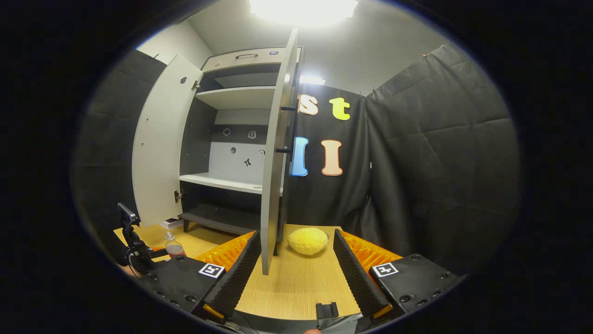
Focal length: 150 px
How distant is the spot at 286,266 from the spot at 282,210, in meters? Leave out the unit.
0.299
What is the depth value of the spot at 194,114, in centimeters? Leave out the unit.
56.3
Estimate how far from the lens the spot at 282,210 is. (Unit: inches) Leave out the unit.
19.7
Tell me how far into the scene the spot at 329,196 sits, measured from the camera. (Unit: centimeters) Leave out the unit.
108.0
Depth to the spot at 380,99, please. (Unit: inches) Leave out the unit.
36.3
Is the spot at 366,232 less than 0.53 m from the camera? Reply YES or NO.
NO
